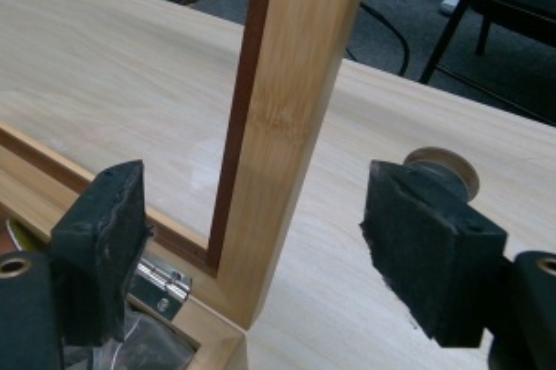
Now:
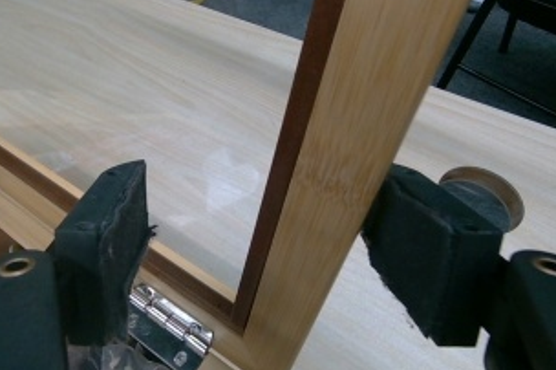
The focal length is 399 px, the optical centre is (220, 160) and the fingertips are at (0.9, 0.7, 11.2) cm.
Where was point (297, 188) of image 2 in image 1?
[251, 130]
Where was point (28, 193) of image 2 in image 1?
[24, 167]
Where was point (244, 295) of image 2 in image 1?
[214, 243]
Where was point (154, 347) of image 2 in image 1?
[139, 296]
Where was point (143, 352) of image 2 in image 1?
[129, 305]
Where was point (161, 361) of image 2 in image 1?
[146, 310]
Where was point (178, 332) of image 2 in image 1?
[160, 282]
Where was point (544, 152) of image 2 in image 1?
[498, 134]
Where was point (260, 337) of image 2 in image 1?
[230, 277]
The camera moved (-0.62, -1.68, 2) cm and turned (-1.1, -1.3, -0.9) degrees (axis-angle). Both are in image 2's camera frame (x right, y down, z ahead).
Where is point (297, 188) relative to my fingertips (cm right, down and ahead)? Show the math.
In image 1: (251, 130)
Lens distortion: small
Without the rotation = (251, 130) rotated by (1.1, 1.3, 0.9) degrees = (261, 123)
Shift in y = 123 - 188 = -65 px
Pixels from centre = 123 - 160 = -37 px
Depth = (focal length * move down - pixels from centre * move ahead) / shift = (399 * (-1.68) - (-37) * 2) / (-65) = (-670.32 - (-74)) / (-65) = -596.32 / (-65) = 9.2 cm
Right of the camera = (x - centre x) * depth / focal length = (297 - 220) * 9.2 / 399 = 1.8 cm
Down from the camera = (y - centre y) * depth / focal length = (188 - 160) * 9.2 / 399 = 0.6 cm
From the fingertips = (right, down, depth) - fingertips = (1.8, 0.6, 9.2) - (0.9, 0.7, 11.2) = (0.9, -0.1, -2.0) cm
Would closing now pinch that exact spot? yes
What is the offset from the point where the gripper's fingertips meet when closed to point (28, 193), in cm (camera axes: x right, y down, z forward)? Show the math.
In image 1: (24, 167)
Lens distortion: small
Without the rotation = (24, 167) rotated by (1.1, 1.3, 0.9) degrees = (35, 156)
Shift in y = 156 - 193 = -37 px
Pixels from centre = 156 - 160 = -4 px
Depth = (focal length * move down - pixels from centre * move ahead) / shift = (399 * (-1.68) - (-4) * 2) / (-37) = (-670.32 - (-8)) / (-37) = -662.32 / (-37) = 17.9 cm
Right of the camera = (x - centre x) * depth / focal length = (28 - 220) * 17.9 / 399 = -8.6 cm
Down from the camera = (y - centre y) * depth / focal length = (193 - 160) * 17.9 / 399 = 1.5 cm
From the fingertips = (right, down, depth) - fingertips = (-8.6, 1.5, 17.9) - (0.9, 0.7, 11.2) = (-9.5, 0.8, 6.7) cm
Would closing now pinch that exact spot? no
